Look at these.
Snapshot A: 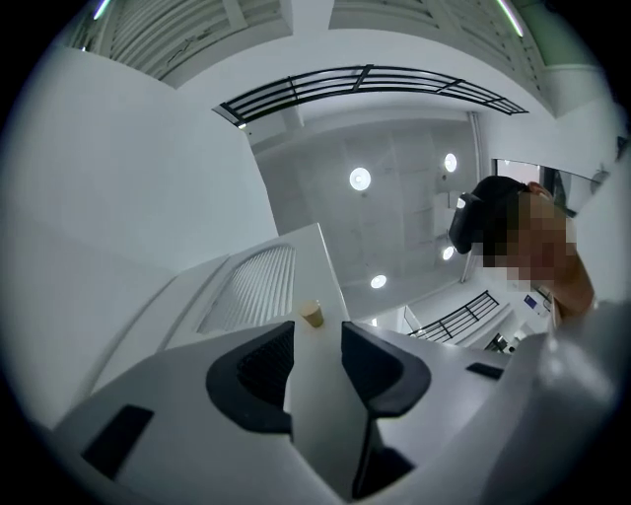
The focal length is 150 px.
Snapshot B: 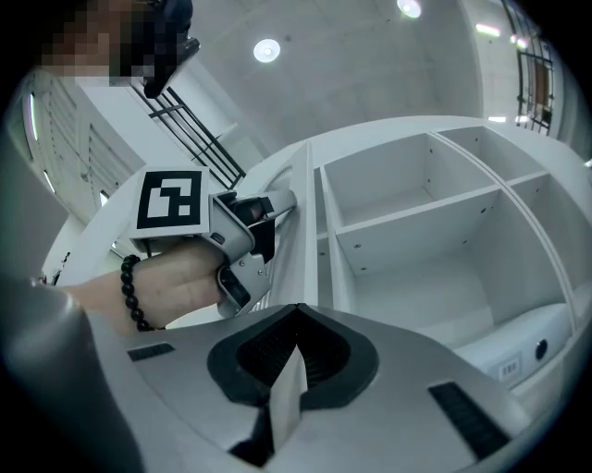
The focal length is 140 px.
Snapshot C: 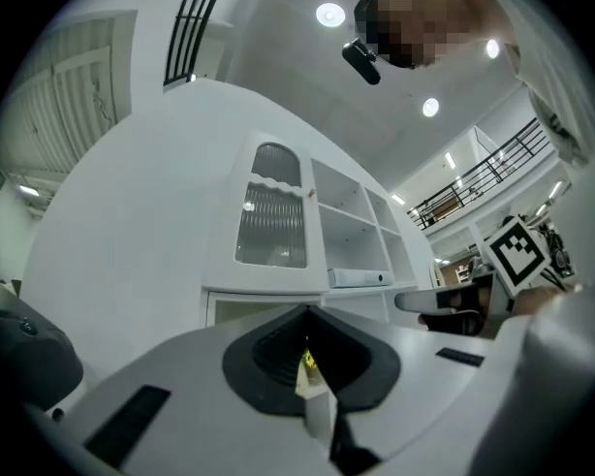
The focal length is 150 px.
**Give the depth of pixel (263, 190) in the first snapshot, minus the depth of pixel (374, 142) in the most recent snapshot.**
-237cm

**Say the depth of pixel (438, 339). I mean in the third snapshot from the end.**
~389cm

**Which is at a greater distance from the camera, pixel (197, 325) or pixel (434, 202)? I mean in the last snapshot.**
pixel (434, 202)

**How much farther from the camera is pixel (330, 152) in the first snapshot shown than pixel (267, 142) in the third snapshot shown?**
316cm

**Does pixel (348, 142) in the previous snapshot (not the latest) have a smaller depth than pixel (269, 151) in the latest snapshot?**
no

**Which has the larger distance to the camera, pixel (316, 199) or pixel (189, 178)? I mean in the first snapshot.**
pixel (316, 199)

